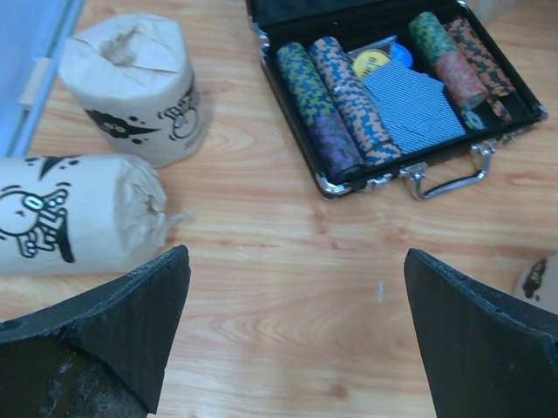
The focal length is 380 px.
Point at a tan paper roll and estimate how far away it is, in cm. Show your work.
Pixel: (58, 215)
Opposite edges: (66, 157), (70, 273)
Size in pixels = √((70 − 66)² + (273 − 157)²) = 116 px
Physical size ≈ 9.4 cm
Depth = focal length × physical size / size in pixels = 380 × 9.4 / 116 = 30.8 cm
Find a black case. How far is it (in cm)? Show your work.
Pixel: (287, 21)
Opposite edges: (277, 100), (537, 100)
Size in pixels = 537 − 277 = 260 px
Physical size ≈ 32.0 cm
Depth = focal length × physical size / size in pixels = 380 × 32.0 / 260 = 46.8 cm
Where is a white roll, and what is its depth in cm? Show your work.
Pixel: (125, 70)
Opposite edges: (87, 113), (192, 70)
Size in pixels = √((192 − 87)² + (113 − 70)²) = 113 px
Physical size ≈ 10.0 cm
Depth = focal length × physical size / size in pixels = 380 × 10.0 / 113 = 33.6 cm
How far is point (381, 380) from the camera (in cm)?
35.6
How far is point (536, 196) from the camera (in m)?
0.450
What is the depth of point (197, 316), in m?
0.361
